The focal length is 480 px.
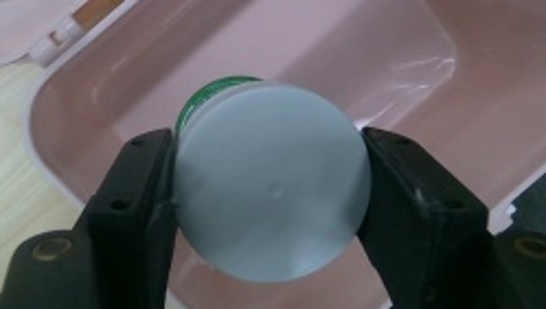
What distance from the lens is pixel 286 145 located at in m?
0.095

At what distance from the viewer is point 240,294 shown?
0.244 meters

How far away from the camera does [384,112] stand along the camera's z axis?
323 millimetres

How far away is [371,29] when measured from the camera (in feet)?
1.018

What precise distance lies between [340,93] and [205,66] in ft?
0.295

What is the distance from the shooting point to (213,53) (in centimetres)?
29.1

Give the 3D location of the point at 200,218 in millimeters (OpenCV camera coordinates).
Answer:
(-14, 13, 94)

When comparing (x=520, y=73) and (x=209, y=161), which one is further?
(x=520, y=73)

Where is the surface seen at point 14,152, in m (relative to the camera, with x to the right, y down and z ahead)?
(-0.158, -0.001, 0.275)

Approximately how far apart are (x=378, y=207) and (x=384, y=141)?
1.4 centimetres

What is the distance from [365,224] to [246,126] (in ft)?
0.111

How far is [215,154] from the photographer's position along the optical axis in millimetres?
93

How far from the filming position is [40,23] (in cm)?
17.1

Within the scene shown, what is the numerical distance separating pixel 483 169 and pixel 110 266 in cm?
20.4

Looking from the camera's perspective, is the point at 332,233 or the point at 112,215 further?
the point at 332,233

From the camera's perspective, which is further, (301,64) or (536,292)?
(301,64)

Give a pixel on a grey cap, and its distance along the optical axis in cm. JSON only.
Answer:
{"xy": [270, 180], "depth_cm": 9.5}

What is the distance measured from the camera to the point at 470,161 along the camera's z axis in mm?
249
